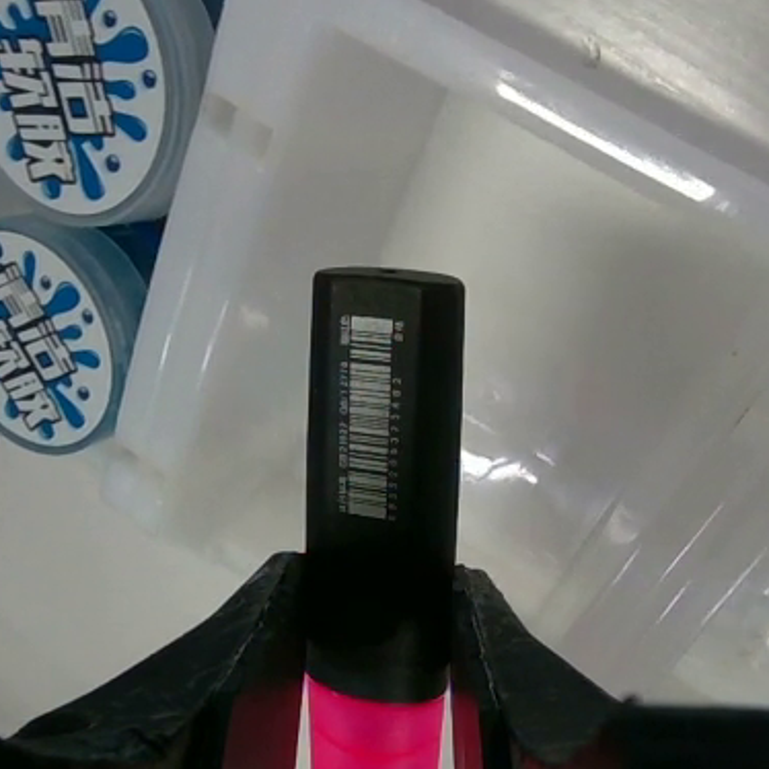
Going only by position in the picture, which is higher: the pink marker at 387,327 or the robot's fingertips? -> The pink marker at 387,327.
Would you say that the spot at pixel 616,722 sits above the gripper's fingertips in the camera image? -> Nope.
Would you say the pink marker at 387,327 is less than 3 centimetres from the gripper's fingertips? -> Nope.
